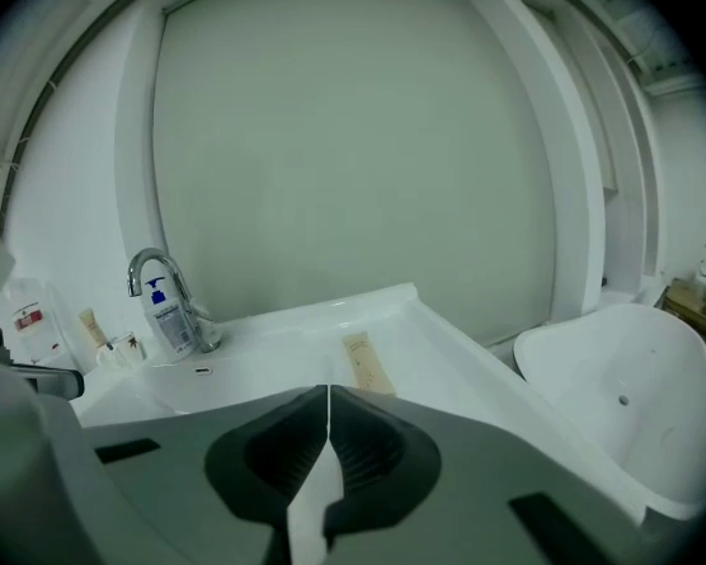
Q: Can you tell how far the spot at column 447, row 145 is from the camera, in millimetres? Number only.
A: 497
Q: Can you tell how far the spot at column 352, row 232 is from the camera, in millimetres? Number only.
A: 533
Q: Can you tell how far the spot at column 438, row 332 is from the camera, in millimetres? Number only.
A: 320
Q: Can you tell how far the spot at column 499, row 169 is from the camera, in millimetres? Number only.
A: 525
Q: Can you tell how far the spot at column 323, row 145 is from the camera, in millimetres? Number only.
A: 470
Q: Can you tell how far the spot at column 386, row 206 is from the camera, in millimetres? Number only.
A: 525
